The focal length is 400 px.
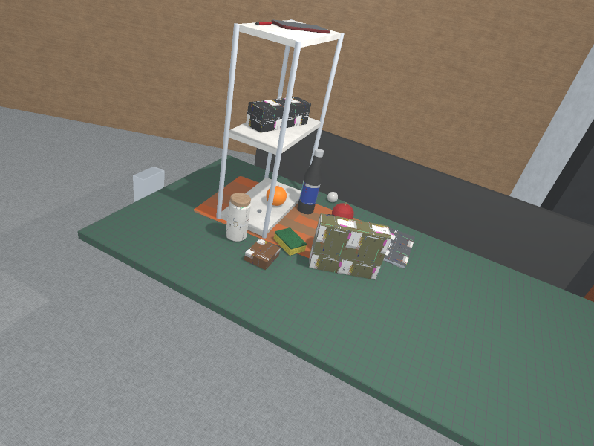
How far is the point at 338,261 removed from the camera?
1136mm

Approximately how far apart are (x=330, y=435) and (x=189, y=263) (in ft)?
3.72

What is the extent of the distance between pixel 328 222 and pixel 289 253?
0.17 m

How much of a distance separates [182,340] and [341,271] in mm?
1181

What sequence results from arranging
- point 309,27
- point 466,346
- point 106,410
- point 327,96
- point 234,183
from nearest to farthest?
point 466,346, point 309,27, point 327,96, point 234,183, point 106,410

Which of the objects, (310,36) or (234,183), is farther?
(234,183)

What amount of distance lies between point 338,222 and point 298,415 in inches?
43.44

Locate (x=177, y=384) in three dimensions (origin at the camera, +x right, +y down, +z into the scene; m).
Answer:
(-0.538, 0.729, 1.792)

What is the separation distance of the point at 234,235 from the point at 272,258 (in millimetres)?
140

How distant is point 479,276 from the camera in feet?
4.22

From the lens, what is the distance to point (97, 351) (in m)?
1.85

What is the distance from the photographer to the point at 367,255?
1.12 meters

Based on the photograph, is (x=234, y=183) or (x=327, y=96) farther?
(x=234, y=183)

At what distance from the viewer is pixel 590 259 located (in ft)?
6.70

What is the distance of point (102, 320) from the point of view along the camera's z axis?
200.3 cm

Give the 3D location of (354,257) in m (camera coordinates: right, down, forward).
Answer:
(0.163, 0.098, 1.126)

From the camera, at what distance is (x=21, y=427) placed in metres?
1.53

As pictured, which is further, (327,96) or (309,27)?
(327,96)

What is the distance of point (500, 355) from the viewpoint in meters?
1.01

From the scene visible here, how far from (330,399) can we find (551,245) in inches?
45.80

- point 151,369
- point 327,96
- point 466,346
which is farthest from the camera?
point 151,369

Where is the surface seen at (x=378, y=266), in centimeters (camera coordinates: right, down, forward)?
(23.3, 12.5, 113.9)

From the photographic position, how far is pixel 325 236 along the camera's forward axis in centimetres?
109.1
